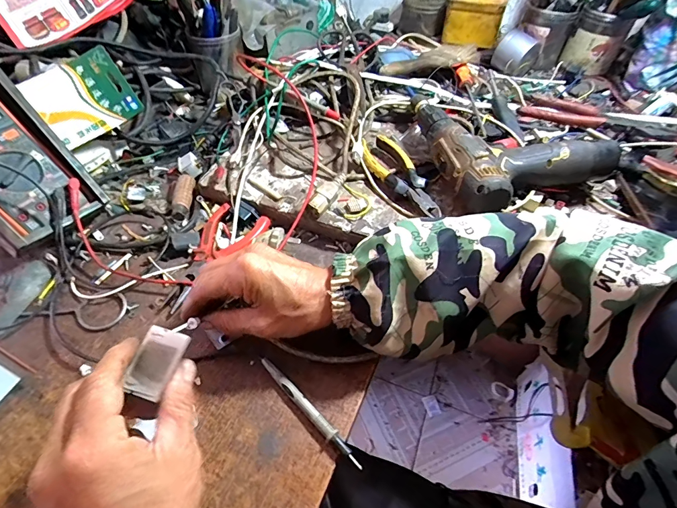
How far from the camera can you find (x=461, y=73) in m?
0.638

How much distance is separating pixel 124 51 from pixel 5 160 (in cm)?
26.9

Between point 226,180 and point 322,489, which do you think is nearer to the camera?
point 322,489

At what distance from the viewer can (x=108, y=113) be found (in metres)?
0.464

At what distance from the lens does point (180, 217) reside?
455 mm

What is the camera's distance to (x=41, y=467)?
19.9cm

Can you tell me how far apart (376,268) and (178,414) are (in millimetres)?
171

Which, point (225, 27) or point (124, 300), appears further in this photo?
point (225, 27)

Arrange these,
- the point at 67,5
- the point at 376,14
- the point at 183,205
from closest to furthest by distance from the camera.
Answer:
the point at 183,205 < the point at 67,5 < the point at 376,14

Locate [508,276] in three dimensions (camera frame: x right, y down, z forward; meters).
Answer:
(0.144, 0.019, 0.317)

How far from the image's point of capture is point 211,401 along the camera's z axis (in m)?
0.329

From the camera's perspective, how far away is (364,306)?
0.299m

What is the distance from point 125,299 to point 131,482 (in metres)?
0.230

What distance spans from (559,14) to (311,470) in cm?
79.6

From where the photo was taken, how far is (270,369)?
34.3 cm

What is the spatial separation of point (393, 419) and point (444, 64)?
914 millimetres

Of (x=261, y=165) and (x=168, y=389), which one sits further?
(x=261, y=165)

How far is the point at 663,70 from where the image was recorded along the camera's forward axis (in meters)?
0.592

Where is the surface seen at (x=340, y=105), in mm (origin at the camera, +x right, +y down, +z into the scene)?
(3, -212, 536)

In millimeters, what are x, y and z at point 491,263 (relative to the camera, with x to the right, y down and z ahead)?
(122, 8, 300)

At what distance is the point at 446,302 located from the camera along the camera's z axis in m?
0.306

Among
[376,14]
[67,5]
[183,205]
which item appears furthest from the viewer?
[376,14]

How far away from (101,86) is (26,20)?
0.556ft
